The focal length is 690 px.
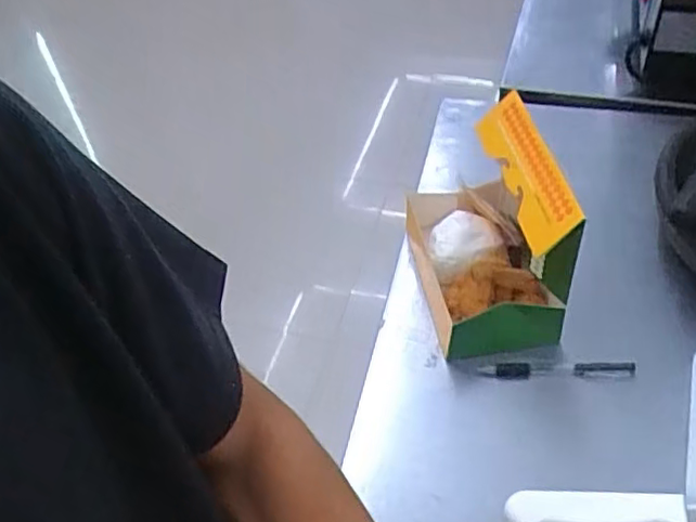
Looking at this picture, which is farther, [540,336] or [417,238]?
[417,238]

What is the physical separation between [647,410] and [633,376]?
42 millimetres

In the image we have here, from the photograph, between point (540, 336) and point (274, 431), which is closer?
point (274, 431)

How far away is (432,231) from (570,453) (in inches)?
9.64

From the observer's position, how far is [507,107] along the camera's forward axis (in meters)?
0.61

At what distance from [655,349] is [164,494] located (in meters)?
0.54

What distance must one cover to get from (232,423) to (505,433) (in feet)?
0.93

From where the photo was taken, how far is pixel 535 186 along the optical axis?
563 mm

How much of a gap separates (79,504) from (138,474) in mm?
29

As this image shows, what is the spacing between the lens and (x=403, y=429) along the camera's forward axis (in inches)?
23.02

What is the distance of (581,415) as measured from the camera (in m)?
0.58

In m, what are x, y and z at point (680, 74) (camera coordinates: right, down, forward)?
(0.393, -0.221, 0.813)

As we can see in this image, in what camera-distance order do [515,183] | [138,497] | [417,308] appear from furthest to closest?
1. [417,308]
2. [515,183]
3. [138,497]

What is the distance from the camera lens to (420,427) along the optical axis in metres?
0.58

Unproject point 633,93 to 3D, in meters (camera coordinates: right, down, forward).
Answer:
(0.353, -0.207, 0.850)

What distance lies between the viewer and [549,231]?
54.2 cm

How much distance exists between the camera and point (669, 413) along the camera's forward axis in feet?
1.83

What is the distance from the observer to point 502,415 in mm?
585

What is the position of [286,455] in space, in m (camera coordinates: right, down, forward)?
(-0.034, 0.108, 0.383)

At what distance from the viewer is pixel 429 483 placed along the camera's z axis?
1.790ft

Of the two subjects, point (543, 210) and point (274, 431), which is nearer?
point (274, 431)

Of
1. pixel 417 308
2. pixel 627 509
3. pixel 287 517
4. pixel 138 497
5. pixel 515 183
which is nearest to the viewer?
pixel 138 497

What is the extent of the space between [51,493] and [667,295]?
2.018ft
